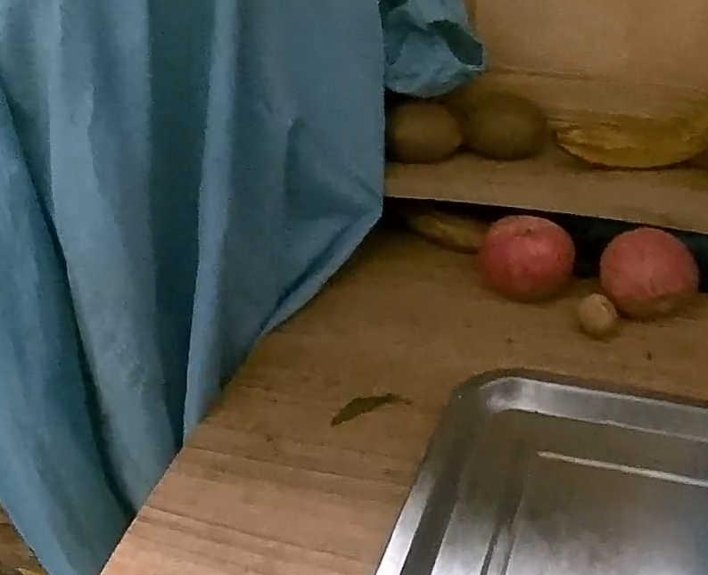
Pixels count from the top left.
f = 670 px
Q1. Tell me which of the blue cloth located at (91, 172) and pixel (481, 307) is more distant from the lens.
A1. Pixel (481, 307), I'd say.

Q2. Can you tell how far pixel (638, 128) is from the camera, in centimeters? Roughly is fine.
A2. About 49 cm.

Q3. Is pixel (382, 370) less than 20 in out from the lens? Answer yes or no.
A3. yes

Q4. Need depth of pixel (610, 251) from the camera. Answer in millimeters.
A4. Its depth is about 430 mm.

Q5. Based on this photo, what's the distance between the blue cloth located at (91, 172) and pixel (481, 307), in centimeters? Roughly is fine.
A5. ~28 cm

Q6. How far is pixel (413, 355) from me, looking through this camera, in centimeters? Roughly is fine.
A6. 44 cm or so.

